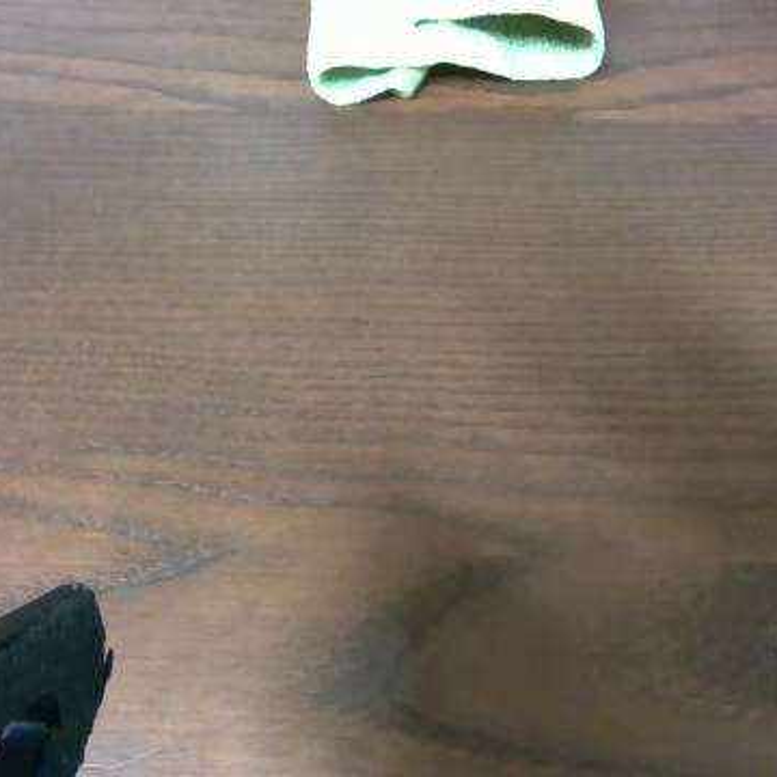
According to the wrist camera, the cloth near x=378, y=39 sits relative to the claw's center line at 8 centimetres up.
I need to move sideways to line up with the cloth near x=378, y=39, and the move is 2 centimetres to the left.
